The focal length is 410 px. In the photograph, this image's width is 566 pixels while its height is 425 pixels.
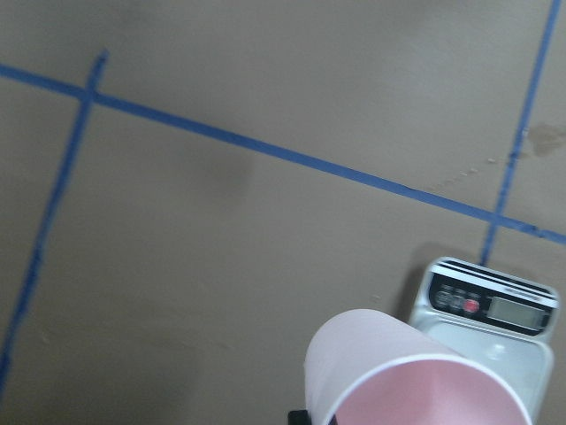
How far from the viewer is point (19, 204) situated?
13.33 inches

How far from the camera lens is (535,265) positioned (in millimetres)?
411

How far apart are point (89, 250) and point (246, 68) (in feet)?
0.672

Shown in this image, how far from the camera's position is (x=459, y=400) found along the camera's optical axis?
0.641 feet

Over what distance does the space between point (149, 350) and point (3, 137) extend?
0.215m

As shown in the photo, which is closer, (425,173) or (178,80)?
(178,80)

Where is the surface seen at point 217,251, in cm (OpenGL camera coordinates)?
(-5.9, -3.3, -36.4)

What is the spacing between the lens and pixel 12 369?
0.347 m

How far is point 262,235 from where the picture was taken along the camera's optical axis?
368mm

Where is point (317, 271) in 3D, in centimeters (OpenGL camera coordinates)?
(3.1, -5.2, -37.7)

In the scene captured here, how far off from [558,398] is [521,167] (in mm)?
249

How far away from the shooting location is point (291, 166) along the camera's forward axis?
0.367m

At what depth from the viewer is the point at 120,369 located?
36.0 centimetres

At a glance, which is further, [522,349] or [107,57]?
[522,349]

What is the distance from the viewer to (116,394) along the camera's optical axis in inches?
14.22

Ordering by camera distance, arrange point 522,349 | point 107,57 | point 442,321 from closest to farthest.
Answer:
point 107,57 → point 442,321 → point 522,349

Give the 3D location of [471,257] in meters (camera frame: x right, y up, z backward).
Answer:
(0.182, -0.041, -0.398)

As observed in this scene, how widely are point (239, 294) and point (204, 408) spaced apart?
0.109m

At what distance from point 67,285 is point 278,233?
185 mm

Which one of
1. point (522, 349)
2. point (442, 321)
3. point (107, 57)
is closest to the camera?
point (107, 57)

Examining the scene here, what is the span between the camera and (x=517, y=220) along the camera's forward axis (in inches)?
15.88

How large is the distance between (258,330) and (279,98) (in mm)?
209

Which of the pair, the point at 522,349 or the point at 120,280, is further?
the point at 522,349
